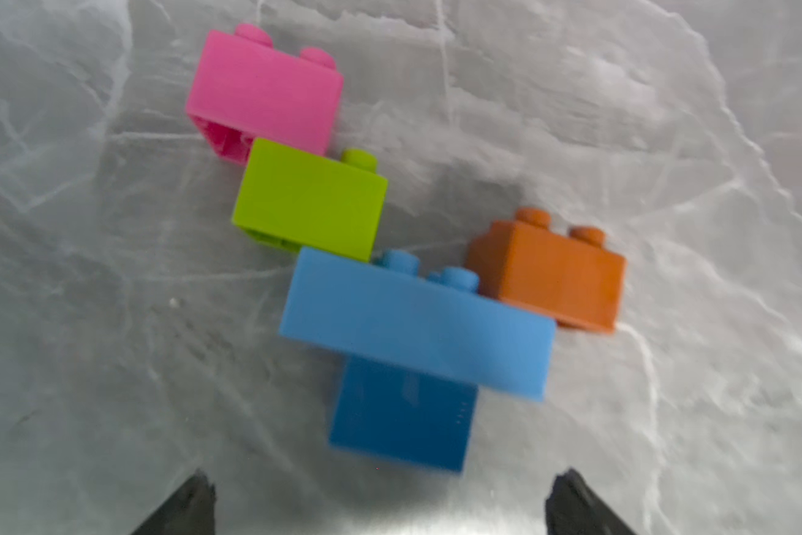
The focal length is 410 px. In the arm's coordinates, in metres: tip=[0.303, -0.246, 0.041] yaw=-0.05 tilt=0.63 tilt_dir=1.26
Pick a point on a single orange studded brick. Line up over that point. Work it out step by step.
Single orange studded brick: at (551, 273)
Going straight down, the gripper lands at: (374, 459)
Offset right in the picture: about 0.039 m
Offset up in the picture: about 0.048 m
Picture right, in the arm's axes = (cos(yaw), sin(yaw)) = (cos(-0.05), sin(-0.05)) = (0.999, -0.050)
Picture up, in the arm's axes = (-sin(yaw), cos(yaw)) = (0.050, 0.999)
Move = offset right * picture right + offset up * picture up = 0.039 * (0.999, -0.050) + 0.048 * (0.050, 0.999) = (0.041, 0.046) m
Target = tip + move = (0.303, -0.246) + (0.041, 0.046) = (0.344, -0.200) m
Distance to move = sqrt(0.041^2 + 0.046^2) = 0.062 m
Lined up already (within 0.02 m)? 0.062 >= 0.02, so no
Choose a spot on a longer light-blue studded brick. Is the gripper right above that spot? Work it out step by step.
Longer light-blue studded brick: at (417, 321)
Going straight down, the gripper lands at: (374, 459)
Offset right in the picture: about 0.004 m
Offset up in the picture: about 0.037 m
Picture right, in the arm's axes = (cos(yaw), sin(yaw)) = (cos(-0.05), sin(-0.05)) = (0.999, -0.050)
Picture up, in the arm's axes = (-sin(yaw), cos(yaw)) = (0.050, 0.999)
Move = offset right * picture right + offset up * picture up = 0.004 * (0.999, -0.050) + 0.037 * (0.050, 0.999) = (0.006, 0.037) m
Target = tip + move = (0.303, -0.246) + (0.006, 0.037) = (0.309, -0.209) m
Distance to move = sqrt(0.006^2 + 0.037^2) = 0.037 m
Lined up (within 0.02 m)? 0.037 >= 0.02, so no
